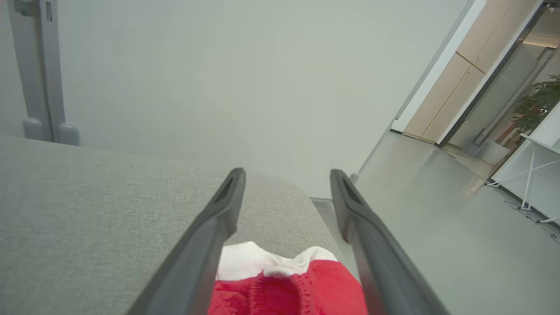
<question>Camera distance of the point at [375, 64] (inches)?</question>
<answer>26.1 inches</answer>
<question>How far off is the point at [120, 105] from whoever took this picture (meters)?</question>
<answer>0.531 meters</answer>
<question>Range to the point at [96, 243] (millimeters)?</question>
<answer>198 millimeters</answer>
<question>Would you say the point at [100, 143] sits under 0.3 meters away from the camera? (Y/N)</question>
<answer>N</answer>
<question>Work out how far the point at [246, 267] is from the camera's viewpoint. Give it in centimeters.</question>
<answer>17.8 centimeters</answer>
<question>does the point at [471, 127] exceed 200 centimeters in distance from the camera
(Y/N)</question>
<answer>Y</answer>
